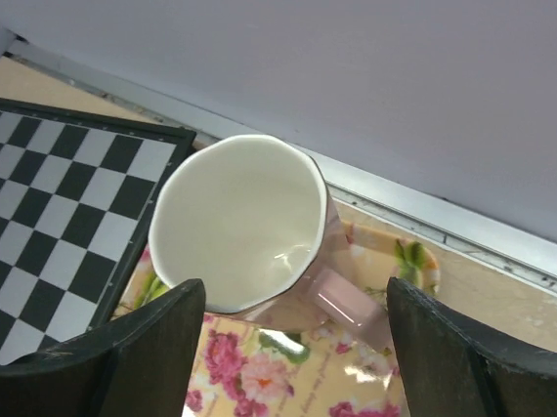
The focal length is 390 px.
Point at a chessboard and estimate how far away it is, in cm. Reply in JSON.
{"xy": [69, 181], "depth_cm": 34.6}
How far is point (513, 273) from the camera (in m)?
0.240
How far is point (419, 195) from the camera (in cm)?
28.0
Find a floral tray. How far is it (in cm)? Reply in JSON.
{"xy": [308, 399], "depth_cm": 23.6}
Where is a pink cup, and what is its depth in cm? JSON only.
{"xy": [245, 222], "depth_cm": 20.6}
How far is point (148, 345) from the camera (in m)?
0.094
